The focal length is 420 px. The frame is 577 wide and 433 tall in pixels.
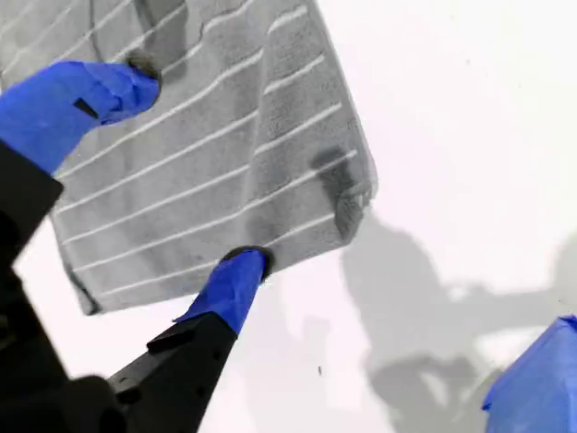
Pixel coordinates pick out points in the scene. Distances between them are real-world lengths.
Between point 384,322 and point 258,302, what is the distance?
0.267 feet

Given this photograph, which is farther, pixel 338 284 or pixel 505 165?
pixel 338 284

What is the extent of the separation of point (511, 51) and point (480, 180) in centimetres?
5.3

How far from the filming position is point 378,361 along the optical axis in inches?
8.73

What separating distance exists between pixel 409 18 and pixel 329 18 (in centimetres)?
4.0

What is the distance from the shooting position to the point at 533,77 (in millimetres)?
166

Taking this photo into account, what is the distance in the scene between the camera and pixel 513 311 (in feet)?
0.60

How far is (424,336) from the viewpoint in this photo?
0.21 metres

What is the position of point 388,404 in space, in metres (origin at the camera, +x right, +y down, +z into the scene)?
(0.053, 0.100, 0.222)

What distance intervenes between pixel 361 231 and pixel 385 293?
0.03 metres

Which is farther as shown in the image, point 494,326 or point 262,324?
point 262,324

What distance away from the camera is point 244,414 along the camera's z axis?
28.3 cm

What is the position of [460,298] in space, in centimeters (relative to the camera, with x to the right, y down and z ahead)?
(8.0, 3.8, 19.6)

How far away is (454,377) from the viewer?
0.20 m

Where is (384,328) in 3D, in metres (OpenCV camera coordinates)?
(0.050, 0.058, 0.218)

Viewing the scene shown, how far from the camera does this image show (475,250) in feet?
0.62

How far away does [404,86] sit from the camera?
19.3 cm

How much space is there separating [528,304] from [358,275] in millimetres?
78

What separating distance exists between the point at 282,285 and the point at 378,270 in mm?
63

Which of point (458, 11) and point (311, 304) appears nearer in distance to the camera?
point (458, 11)

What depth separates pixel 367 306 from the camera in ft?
0.73
